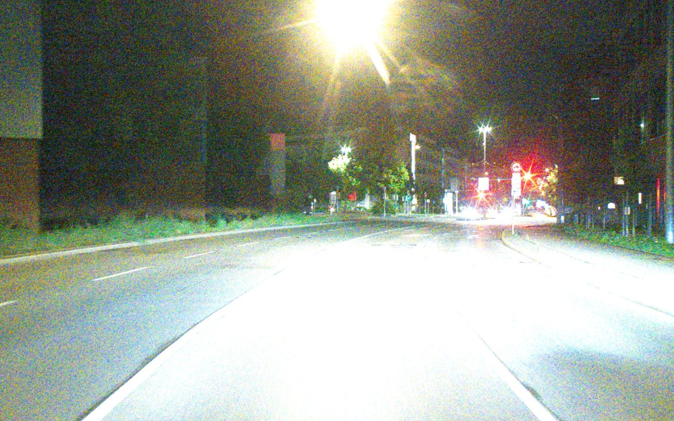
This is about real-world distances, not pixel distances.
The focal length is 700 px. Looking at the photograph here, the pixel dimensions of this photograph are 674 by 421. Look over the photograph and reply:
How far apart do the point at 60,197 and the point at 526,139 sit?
2797cm

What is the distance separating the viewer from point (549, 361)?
714cm

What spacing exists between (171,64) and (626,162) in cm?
2159

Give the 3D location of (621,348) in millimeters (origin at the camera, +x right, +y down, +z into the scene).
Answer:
(3195, 1476, 7895)

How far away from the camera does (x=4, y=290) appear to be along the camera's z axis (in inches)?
466

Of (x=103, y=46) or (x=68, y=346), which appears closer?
(x=68, y=346)

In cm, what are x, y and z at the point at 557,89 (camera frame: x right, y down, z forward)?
(2095, -1102, 6663)

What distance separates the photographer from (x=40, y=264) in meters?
16.6

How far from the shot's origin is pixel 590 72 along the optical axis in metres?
64.0

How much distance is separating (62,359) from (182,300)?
14.1 ft

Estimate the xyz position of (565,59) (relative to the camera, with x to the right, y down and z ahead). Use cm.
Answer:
(2234, -1409, 6845)

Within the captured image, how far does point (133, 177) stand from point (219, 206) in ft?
62.4

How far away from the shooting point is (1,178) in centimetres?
2655

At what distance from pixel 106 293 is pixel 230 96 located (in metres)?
47.2

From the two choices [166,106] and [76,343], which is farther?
[166,106]

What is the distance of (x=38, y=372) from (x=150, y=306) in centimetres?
423

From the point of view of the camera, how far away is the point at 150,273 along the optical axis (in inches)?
605

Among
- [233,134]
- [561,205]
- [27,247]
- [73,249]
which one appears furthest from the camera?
[561,205]

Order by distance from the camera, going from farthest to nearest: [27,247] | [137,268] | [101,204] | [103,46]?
1. [101,204]
2. [103,46]
3. [27,247]
4. [137,268]

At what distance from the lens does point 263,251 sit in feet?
78.1

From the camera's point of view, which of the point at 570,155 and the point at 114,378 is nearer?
the point at 114,378

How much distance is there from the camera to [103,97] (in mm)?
32760

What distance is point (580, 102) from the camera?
211ft
